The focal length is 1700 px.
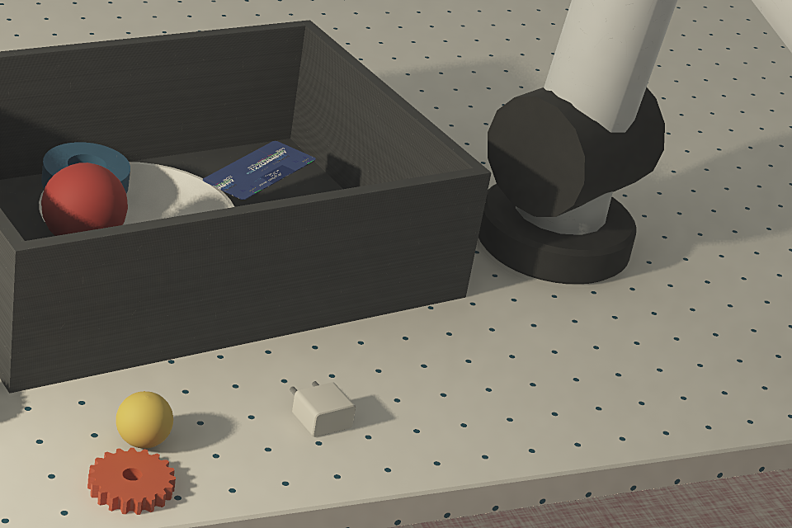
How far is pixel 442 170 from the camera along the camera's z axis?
1.41 m

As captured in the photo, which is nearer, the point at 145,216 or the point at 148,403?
the point at 148,403

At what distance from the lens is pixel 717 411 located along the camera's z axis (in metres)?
1.34

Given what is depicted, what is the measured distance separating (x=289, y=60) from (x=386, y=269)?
0.982ft

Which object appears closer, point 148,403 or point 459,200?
point 148,403

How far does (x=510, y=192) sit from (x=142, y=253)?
37.7 centimetres

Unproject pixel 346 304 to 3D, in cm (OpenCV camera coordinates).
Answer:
(-4.0, 3.3, 135.9)

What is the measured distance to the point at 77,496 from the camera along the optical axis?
1.14 m

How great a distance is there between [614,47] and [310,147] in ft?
1.11

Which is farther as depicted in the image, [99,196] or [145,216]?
[145,216]

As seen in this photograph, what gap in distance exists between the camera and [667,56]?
194.4cm

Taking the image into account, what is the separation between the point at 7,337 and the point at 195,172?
1.216ft

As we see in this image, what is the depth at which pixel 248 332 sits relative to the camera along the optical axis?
1.32 metres

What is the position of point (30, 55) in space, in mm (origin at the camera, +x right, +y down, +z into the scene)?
(-306, -174, 1426)

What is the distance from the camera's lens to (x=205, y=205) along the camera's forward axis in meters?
1.45

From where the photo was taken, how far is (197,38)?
1.51m

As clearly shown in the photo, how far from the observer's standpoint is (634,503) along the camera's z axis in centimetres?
237.6
